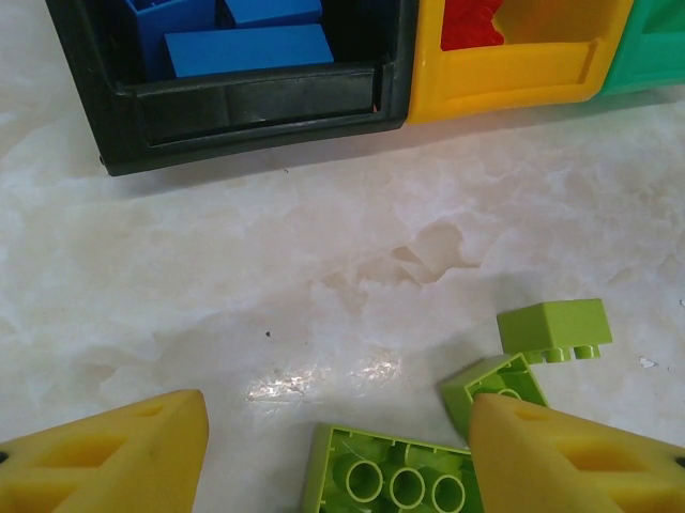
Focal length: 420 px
At what distance from the camera does pixel (348,208) appear? Report lengths in inches. Just the number.
7.7
Estimate the camera's range to pixel (487,120). Report lengths in inches. Just the number.
9.3
Let me know whether pixel (364,481) is farther from the camera than 9 in.
No.
What is the distance between pixel (43,119) and pixel (442,56), measured point to point? Report lengths in inches. Just the number.
6.5
Work out which of pixel (538,121) and pixel (324,235) is closer to the camera.
pixel (324,235)
What's the 3D distance pixel (324,235) to pixel (487,120)? Report lengths in inches. Just the number.
4.9
